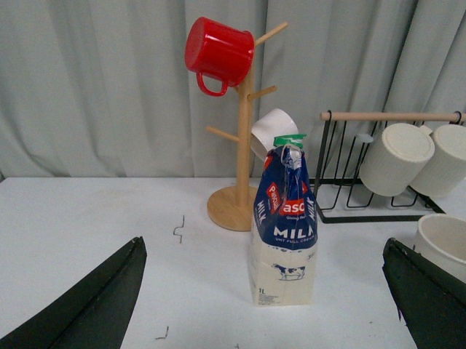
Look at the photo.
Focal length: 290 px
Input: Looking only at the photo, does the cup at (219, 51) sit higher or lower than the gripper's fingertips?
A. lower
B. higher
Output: B
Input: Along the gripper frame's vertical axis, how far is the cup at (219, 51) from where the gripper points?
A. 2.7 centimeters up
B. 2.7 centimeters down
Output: A
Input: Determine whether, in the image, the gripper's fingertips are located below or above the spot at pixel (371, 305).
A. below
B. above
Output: B
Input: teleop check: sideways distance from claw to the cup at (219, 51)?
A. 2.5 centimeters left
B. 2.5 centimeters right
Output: A
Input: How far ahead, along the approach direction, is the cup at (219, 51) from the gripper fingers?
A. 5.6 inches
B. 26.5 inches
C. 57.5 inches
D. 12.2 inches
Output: D
